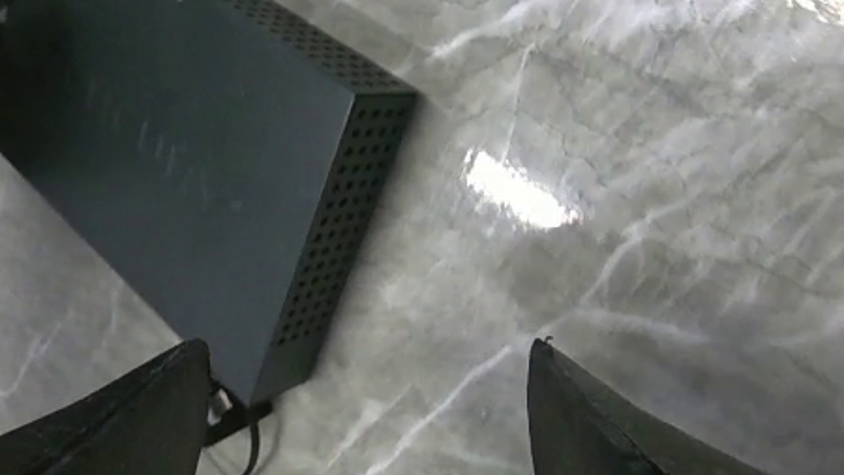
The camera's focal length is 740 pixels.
The separation between the fingertips and the switch at (x=171, y=139) measures 10.1 centimeters.
